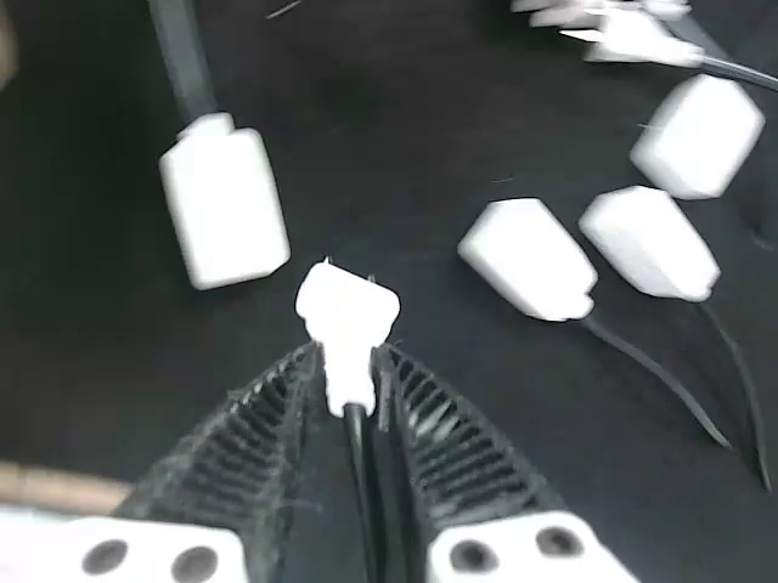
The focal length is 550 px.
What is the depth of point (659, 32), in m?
0.25
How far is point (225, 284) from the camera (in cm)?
20.8
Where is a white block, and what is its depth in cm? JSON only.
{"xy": [700, 134], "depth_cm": 24.9}
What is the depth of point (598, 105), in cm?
25.4
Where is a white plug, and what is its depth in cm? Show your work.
Location: (517, 245)
Opposite edges: (503, 296), (564, 230)
Apparent size = √((564 − 503)² + (296 − 230)²) = 90 px
Physical size ≈ 3.7 cm
Depth = focal length × physical size ÷ apparent size = 550 × 3.7 ÷ 90 = 22.6 cm
